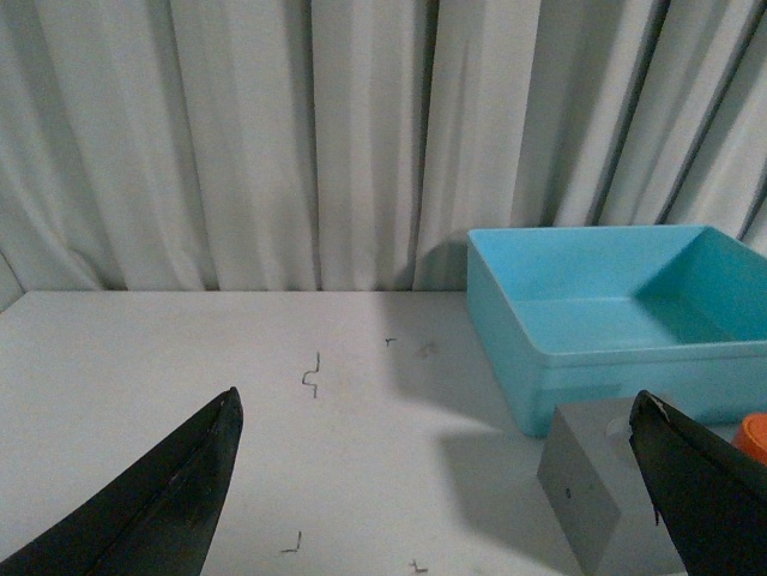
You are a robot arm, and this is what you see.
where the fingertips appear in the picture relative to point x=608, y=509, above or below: Above.
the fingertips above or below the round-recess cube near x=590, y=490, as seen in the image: Above.
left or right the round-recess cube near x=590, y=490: Right.
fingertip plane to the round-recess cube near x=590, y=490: 129 mm.
